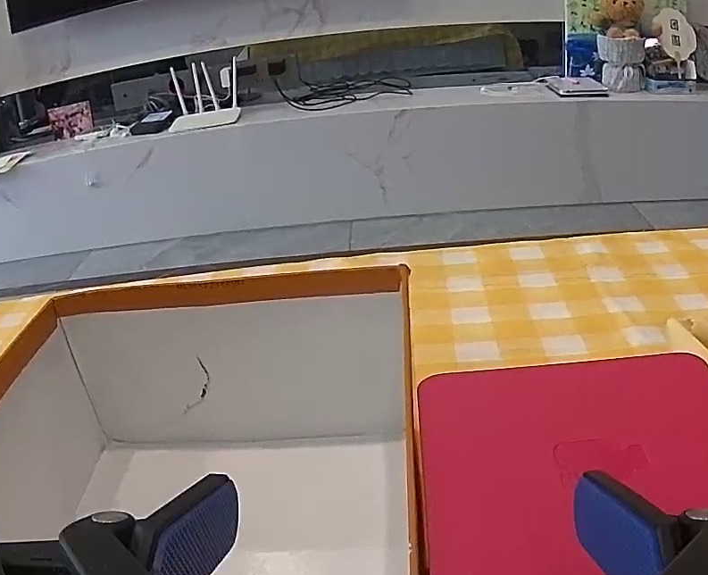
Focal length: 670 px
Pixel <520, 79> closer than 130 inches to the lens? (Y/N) Y
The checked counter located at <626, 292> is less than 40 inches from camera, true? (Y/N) Y
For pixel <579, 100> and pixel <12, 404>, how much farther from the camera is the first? 51.4 inches
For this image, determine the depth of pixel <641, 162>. 66.0 inches
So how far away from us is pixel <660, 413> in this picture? 8.5 inches
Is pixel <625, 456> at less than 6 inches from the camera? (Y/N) N
